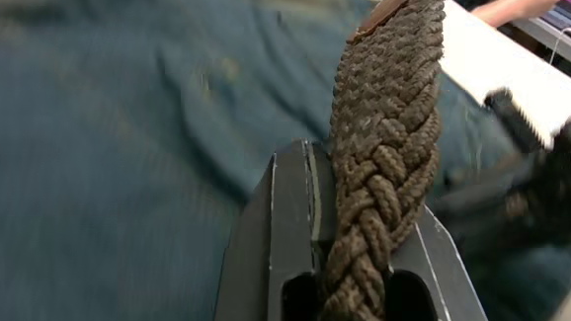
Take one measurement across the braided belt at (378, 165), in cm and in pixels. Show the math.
Physical span ~ 1.8 cm
Edge pixels: (332, 162), (436, 170)
Apparent span = sqrt((436 - 332)**2 + (170 - 162)**2) = 104 px
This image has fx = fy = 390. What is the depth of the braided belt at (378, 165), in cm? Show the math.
Depth = focal length * physical span / apparent span = 390 * 1.8 / 104 = 6.8 cm
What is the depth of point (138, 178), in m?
0.18
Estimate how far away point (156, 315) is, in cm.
13.8
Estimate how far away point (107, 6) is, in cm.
26.2
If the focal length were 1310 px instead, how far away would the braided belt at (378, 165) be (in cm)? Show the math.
Depth = focal length * physical span / apparent span = 1310 * 1.8 / 104 = 22.7 cm
